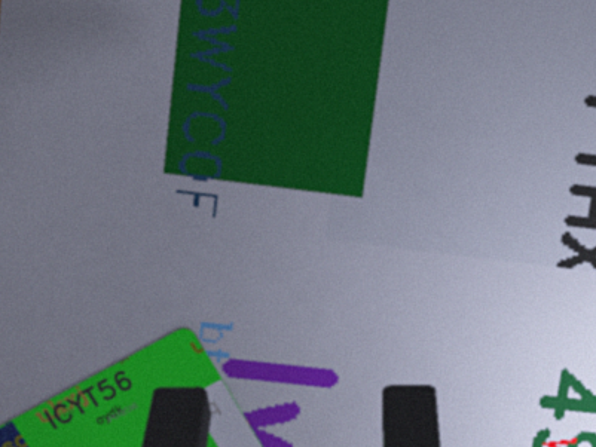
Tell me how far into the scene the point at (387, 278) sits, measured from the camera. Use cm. 23.2 cm
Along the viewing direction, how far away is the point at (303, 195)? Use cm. 22.9 cm
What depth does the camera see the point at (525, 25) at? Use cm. 22.0 cm
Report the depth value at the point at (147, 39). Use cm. 22.3 cm
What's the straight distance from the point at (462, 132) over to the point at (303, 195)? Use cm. 4.4 cm
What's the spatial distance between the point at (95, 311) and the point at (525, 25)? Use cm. 13.4 cm
